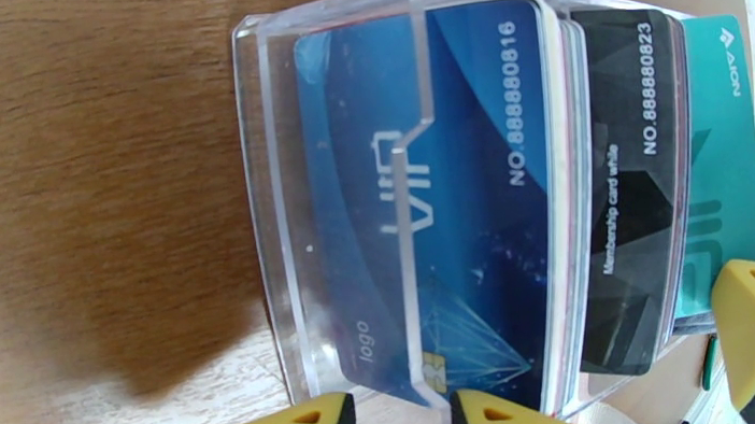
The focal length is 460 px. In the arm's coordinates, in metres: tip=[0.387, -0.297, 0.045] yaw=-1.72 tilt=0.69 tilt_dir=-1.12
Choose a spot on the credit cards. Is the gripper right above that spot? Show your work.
Credit cards: at (471, 195)
Going straight down, the gripper lands at: (420, 401)
Gap right in the picture ≈ 0.000 m
Gap up in the picture ≈ 0.048 m
Picture right, in the arm's axes = (cos(yaw), sin(yaw)) = (cos(-1.72), sin(-1.72)) = (-0.149, -0.989)
Picture up, in the arm's axes = (-sin(yaw), cos(yaw)) = (0.989, -0.149)
Move = gap right * picture right + gap up * picture up = 0.000 * (-0.149, -0.989) + 0.048 * (0.989, -0.149) = (0.047, -0.007) m
Target = tip + move = (0.387, -0.297) + (0.047, -0.007) = (0.434, -0.304) m
Length of the move = sqrt(0.047^2 + (-0.007)^2) = 0.048 m
Lined up (within 0.02 m)? 0.048 >= 0.02, so no
